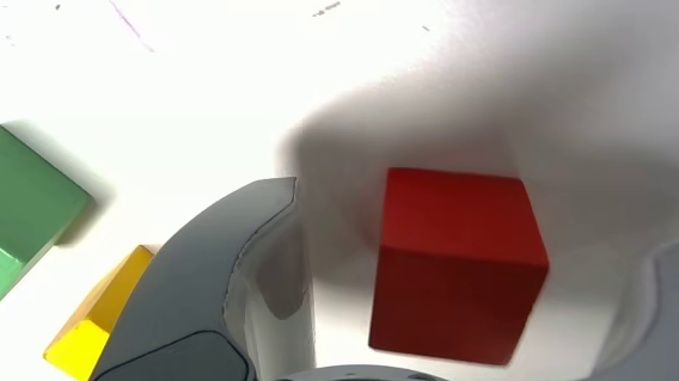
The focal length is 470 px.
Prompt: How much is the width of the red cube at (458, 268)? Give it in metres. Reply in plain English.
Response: Side to side, the width of the red cube at (458, 268) is about 0.039 m.

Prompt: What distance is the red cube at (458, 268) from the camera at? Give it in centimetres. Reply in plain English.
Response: Relative to the camera, the red cube at (458, 268) sits at a depth of 11.4 cm.

